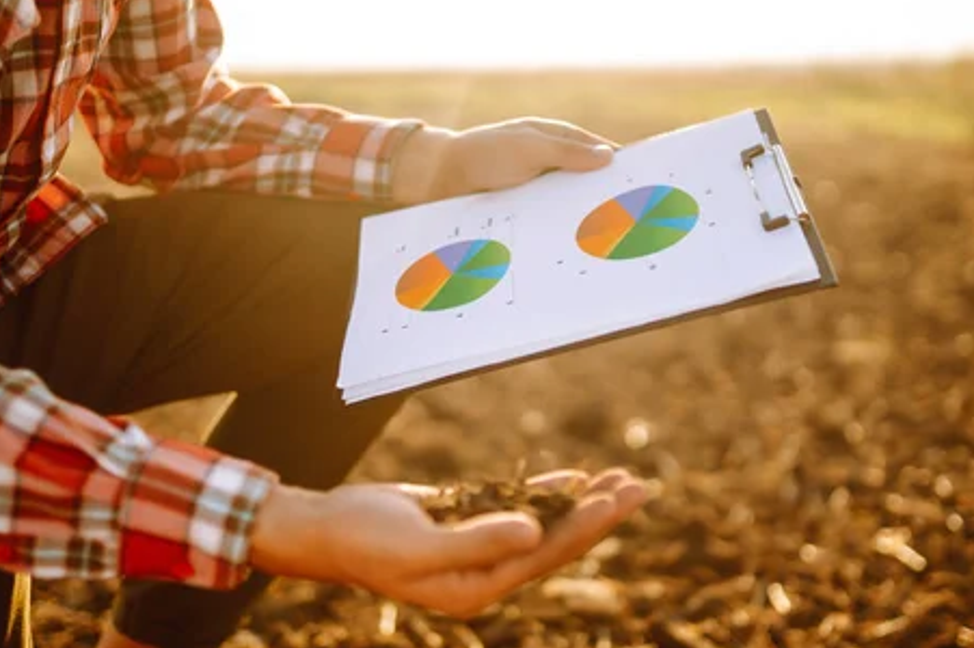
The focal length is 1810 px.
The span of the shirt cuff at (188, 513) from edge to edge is 9.9 cm.
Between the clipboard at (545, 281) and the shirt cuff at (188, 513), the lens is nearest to the shirt cuff.
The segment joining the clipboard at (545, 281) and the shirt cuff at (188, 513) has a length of 32.2 cm.
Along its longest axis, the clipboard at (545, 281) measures 31.3 cm.
